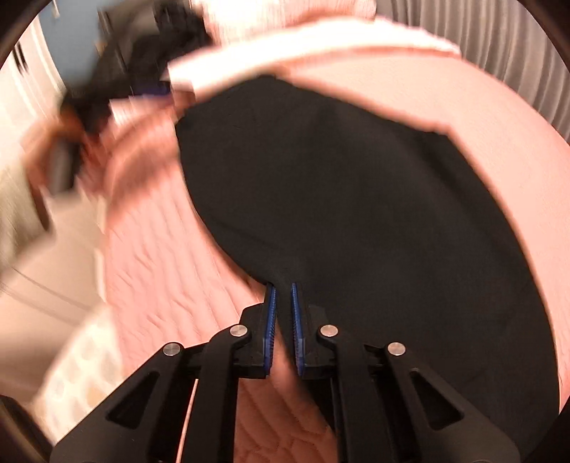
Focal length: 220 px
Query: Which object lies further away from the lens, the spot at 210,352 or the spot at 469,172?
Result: Measured from the camera, the farther of the spot at 210,352 and the spot at 469,172 is the spot at 469,172.
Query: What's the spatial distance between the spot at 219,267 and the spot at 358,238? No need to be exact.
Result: A straight line from the spot at 219,267 to the spot at 358,238 would be 12 cm long.
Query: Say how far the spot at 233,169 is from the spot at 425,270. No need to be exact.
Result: The segment joining the spot at 233,169 and the spot at 425,270 has a length of 21 cm.
